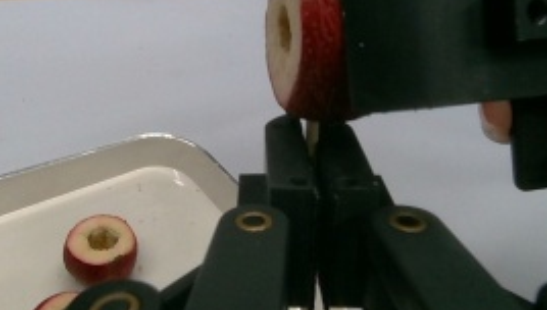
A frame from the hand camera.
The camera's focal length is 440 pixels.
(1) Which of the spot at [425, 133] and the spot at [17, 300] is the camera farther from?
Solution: The spot at [425, 133]
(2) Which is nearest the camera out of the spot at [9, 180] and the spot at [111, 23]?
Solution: The spot at [9, 180]
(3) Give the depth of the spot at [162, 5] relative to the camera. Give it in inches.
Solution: About 16.8 inches
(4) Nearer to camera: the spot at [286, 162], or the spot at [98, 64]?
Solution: The spot at [286, 162]
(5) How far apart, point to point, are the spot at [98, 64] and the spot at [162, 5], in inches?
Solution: About 5.4 inches
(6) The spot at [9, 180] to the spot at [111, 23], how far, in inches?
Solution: About 8.5 inches
